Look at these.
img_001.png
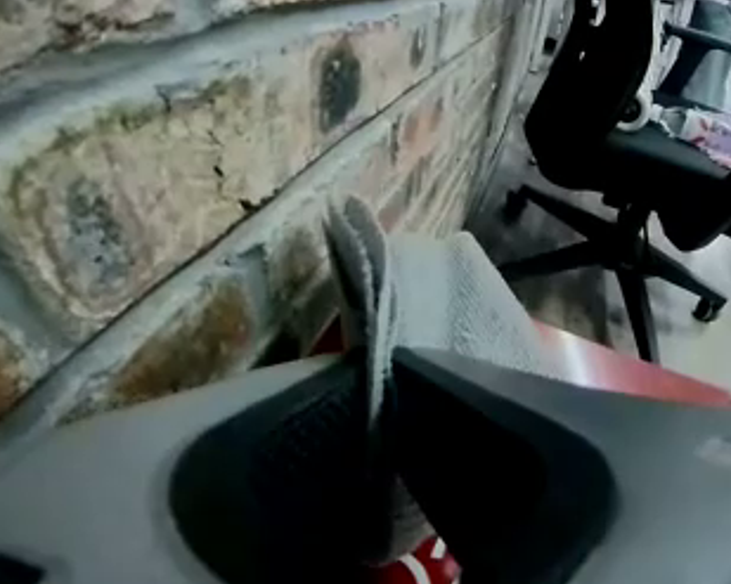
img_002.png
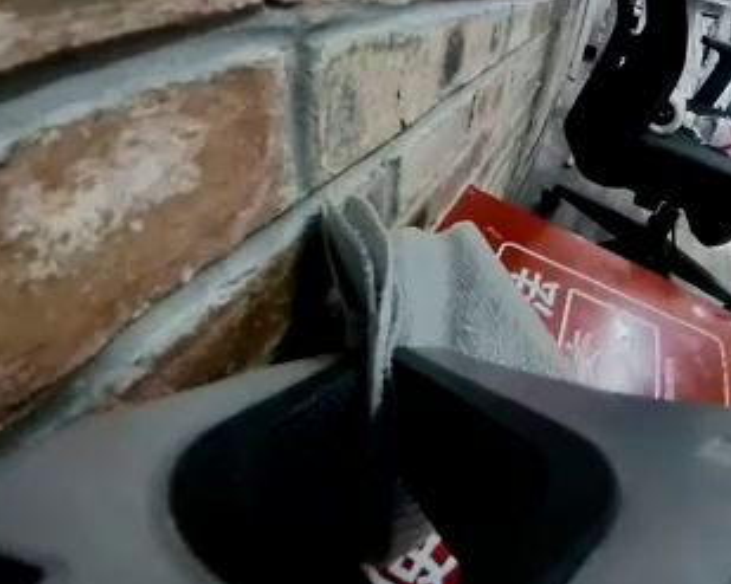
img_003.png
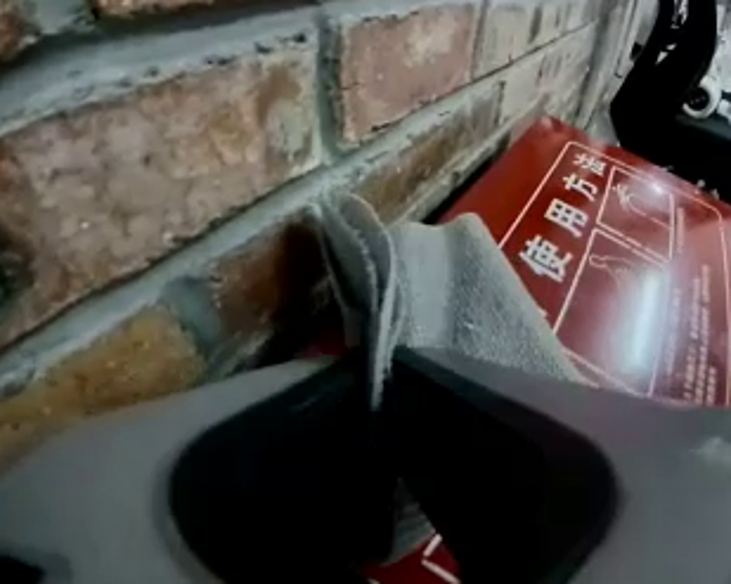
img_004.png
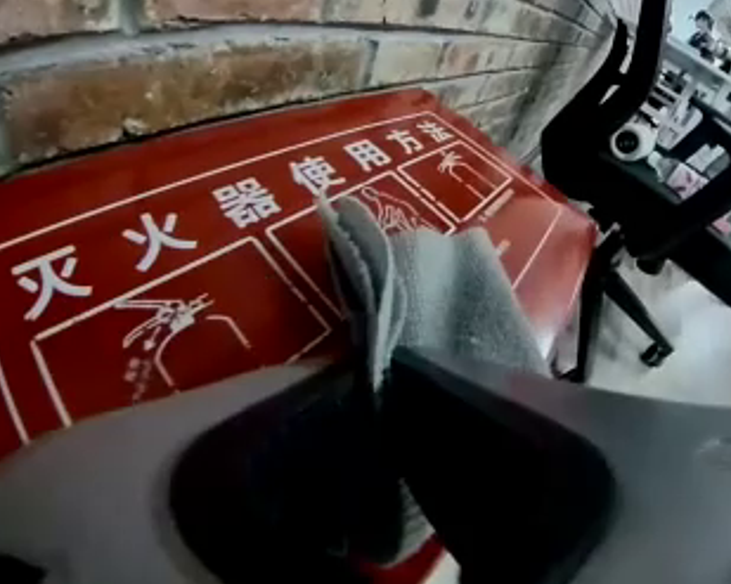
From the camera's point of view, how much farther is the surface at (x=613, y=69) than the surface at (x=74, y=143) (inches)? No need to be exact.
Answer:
18 inches
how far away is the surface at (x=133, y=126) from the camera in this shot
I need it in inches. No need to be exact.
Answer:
6 inches
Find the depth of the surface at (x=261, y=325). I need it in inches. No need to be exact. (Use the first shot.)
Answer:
6 inches
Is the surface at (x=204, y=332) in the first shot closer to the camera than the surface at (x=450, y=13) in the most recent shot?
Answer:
Yes
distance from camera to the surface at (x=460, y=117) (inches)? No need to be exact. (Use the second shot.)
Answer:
8 inches
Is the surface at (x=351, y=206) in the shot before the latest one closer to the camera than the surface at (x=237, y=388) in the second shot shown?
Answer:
No
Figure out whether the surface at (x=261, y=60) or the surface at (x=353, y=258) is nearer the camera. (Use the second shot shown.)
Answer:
The surface at (x=261, y=60)
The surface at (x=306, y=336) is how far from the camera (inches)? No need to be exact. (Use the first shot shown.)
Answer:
8 inches
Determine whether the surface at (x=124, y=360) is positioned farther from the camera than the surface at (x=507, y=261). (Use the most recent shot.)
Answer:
No
